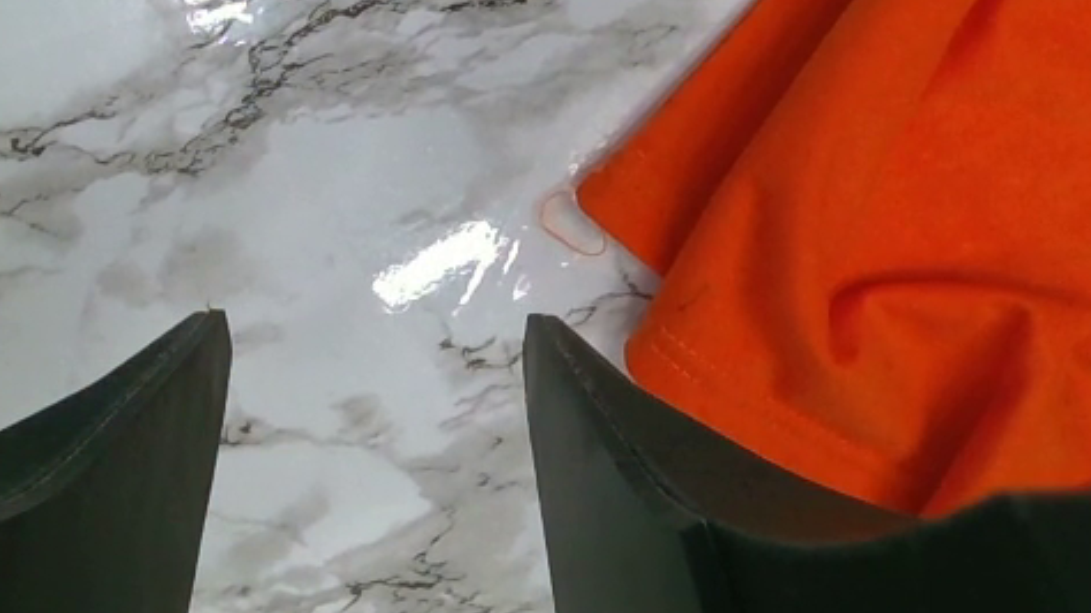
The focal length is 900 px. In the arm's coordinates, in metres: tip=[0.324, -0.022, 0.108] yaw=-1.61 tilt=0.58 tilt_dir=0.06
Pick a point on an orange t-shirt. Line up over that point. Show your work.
Orange t-shirt: pixel (884, 199)
Spot straight below the gripper: (413, 186)
Gap right in the picture ≈ 0.121 m
Gap up in the picture ≈ 0.000 m
Picture right, in the arm's axes = (cos(yaw), sin(yaw)) = (cos(-1.61), sin(-1.61)) = (-0.039, -0.999)
Picture up, in the arm's axes = (-sin(yaw), cos(yaw)) = (0.999, -0.039)
Move = gap right · picture right + gap up · picture up = 0.121 · (-0.039, -0.999) + 0.000 · (0.999, -0.039) = (-0.005, -0.121) m
Target = tip + move = (0.324, -0.022) + (-0.005, -0.121) = (0.319, -0.143) m
Length of the move = √((-0.005)² + (-0.121)²) = 0.121 m
Lined up before moving (within 0.02 m)? 0.121 ≥ 0.02, so no
